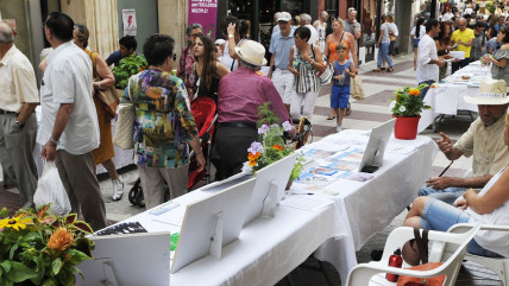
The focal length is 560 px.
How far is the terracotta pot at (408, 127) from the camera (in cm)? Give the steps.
Edges: (393, 127), (418, 127)
Real span: about 21.6 cm
Span in the image = 418 - 393 = 25 px
Depth = focal length * real span / span in the image = 560 * 21.6 / 25 = 483.8 cm
